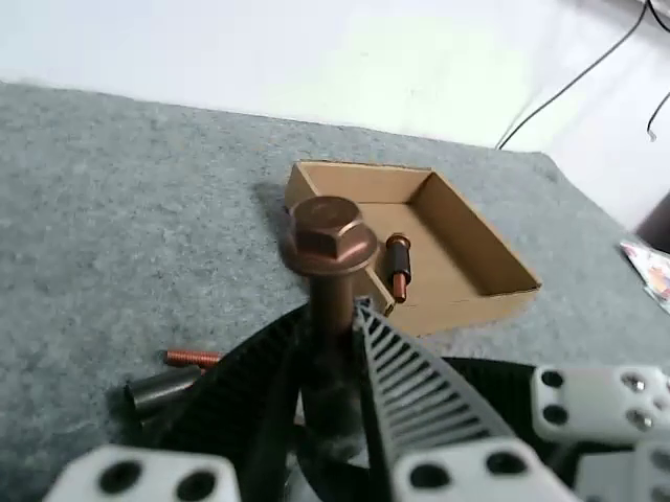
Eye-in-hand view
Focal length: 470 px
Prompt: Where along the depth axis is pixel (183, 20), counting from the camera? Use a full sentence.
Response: The range from the camera to pixel (183, 20) is 41.4 centimeters.

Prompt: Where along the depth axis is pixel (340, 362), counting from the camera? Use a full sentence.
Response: The range from the camera to pixel (340, 362) is 11.9 centimeters.

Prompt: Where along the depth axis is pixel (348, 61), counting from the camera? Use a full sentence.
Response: The range from the camera to pixel (348, 61) is 51.0 centimeters.

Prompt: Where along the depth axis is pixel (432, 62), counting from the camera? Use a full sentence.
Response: The range from the camera to pixel (432, 62) is 55.5 centimeters.

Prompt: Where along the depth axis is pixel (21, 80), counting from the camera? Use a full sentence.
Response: The range from the camera to pixel (21, 80) is 36.1 centimeters.

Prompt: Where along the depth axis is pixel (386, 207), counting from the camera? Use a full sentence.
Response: The range from the camera to pixel (386, 207) is 43.7 centimeters.

